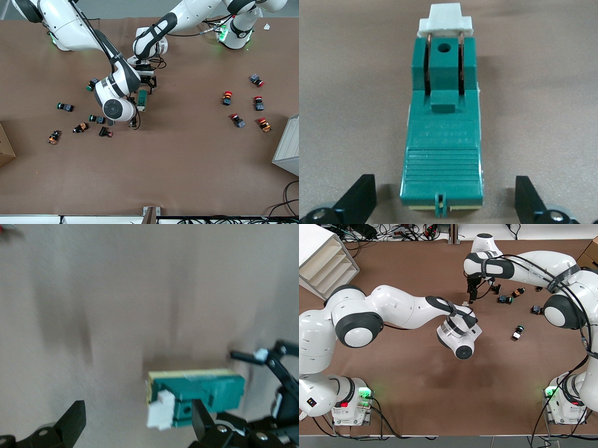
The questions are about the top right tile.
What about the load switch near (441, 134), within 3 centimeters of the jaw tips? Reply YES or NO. NO
